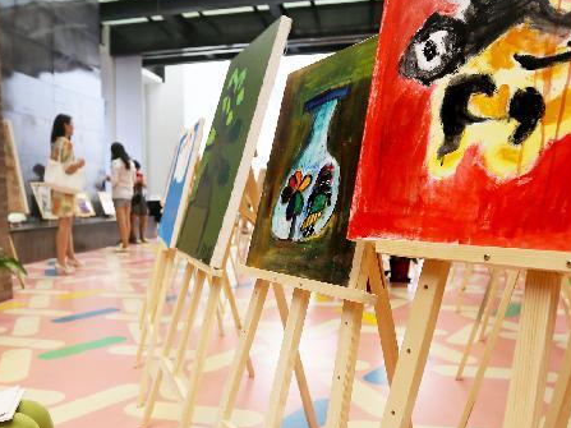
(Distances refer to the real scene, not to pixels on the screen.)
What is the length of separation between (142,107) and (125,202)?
3.80m

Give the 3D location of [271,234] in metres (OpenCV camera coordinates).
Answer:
(-0.04, 0.06, 1.41)

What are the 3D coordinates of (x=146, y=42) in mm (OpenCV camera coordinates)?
(-2669, -3222, 9606)

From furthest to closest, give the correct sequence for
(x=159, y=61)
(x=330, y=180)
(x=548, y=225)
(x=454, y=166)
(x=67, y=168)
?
(x=159, y=61) → (x=67, y=168) → (x=330, y=180) → (x=454, y=166) → (x=548, y=225)

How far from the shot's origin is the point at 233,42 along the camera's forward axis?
9.29m

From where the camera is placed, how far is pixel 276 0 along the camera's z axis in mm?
7638

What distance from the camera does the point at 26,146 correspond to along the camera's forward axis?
6.22 m

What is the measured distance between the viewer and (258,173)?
4.08m

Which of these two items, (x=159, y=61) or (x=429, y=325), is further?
(x=159, y=61)

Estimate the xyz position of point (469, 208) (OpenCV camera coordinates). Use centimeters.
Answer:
(28, -1, 82)

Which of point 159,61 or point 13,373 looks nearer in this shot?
point 13,373

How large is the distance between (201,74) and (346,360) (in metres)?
12.5

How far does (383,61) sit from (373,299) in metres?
0.46

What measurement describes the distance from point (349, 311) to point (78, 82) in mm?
7504

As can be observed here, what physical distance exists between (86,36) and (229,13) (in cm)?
240

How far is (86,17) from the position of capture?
775cm

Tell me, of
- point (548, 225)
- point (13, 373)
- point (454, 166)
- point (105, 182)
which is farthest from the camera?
point (105, 182)

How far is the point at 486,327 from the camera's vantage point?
3.28m

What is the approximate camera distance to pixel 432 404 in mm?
2131

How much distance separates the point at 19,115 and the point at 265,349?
4.97 m

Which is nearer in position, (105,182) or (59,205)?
(59,205)

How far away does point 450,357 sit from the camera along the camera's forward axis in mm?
2745

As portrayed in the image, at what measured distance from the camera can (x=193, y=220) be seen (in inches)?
71.2
